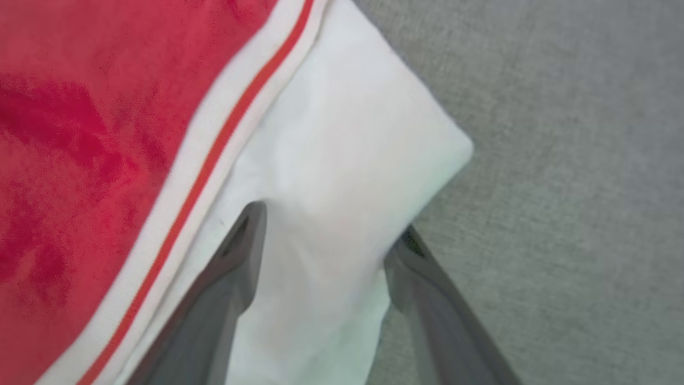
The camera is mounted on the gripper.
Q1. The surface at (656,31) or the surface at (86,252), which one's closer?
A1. The surface at (86,252).

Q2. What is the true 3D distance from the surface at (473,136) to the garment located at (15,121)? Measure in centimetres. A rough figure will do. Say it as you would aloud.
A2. Sixteen centimetres.

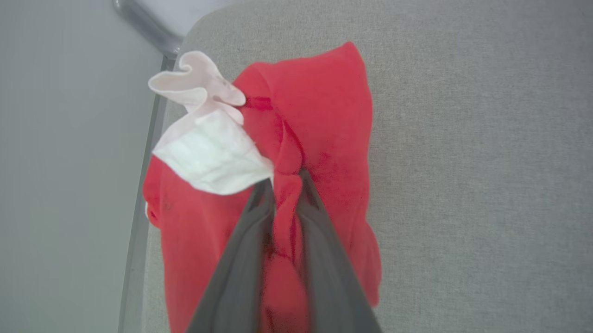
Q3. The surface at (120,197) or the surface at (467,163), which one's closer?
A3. The surface at (467,163).

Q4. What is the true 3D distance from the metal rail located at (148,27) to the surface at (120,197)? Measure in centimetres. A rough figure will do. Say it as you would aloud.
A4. Thirty-nine centimetres.

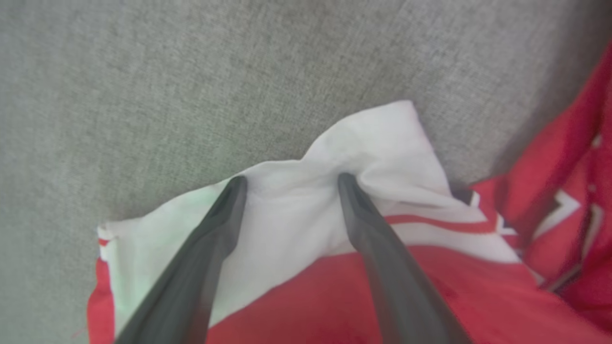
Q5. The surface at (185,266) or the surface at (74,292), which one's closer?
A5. The surface at (185,266).

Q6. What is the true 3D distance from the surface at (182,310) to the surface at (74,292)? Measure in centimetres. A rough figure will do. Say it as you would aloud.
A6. Twelve centimetres.

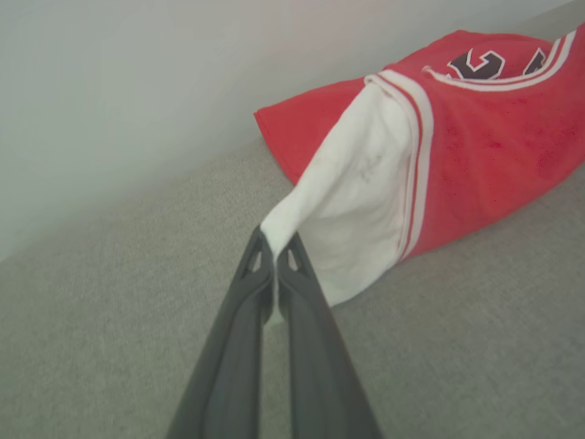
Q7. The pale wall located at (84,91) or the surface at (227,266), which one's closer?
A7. The surface at (227,266).

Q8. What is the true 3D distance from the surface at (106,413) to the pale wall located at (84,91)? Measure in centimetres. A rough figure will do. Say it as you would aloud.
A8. Thirty-six centimetres.

